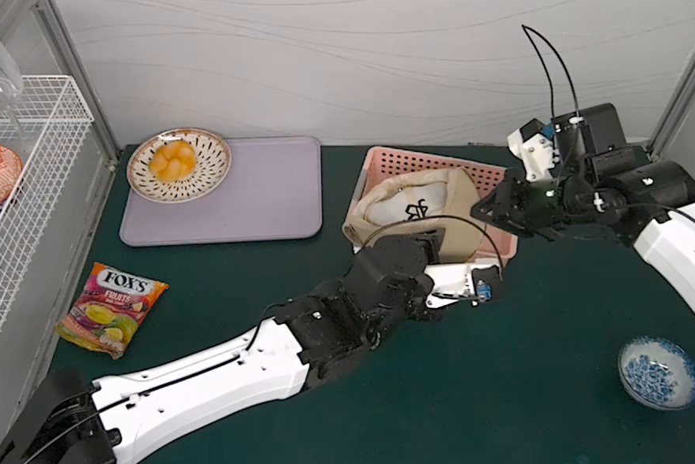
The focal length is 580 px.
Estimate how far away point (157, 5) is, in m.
1.007
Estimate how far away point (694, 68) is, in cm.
110.0
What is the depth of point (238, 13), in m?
1.034
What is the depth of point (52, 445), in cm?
41.1
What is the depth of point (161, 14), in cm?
101.1
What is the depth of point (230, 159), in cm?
116.2
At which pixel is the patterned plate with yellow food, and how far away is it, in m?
(170, 165), 1.155 m
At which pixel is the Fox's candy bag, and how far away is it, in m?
(113, 300), 0.982 m
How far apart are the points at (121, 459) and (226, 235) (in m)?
0.665
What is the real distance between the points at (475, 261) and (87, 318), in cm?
65.1
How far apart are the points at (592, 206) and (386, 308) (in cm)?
22.9
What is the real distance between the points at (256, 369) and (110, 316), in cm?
54.6
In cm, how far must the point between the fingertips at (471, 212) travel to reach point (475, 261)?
13.5
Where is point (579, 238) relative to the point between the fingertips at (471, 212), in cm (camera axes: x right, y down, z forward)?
10.3, 2.8, -11.4
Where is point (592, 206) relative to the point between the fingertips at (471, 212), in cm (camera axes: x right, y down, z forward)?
8.1, -1.0, -20.9
